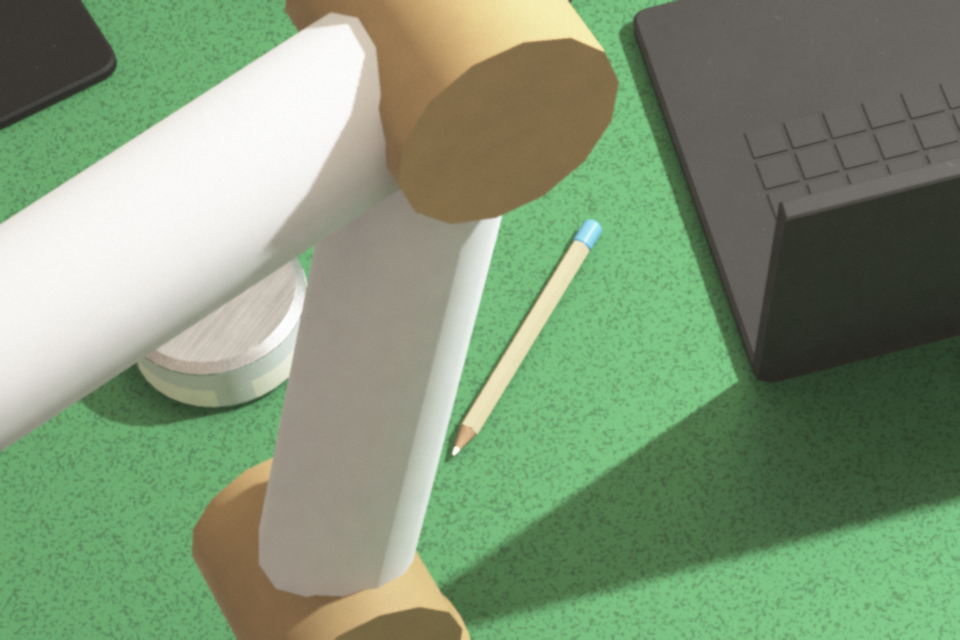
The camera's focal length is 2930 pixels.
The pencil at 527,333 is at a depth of 1.32 meters.
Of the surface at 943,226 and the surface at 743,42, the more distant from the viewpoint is the surface at 743,42.
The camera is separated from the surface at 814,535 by 1.26 meters.
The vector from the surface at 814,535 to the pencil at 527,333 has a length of 0.16 meters.
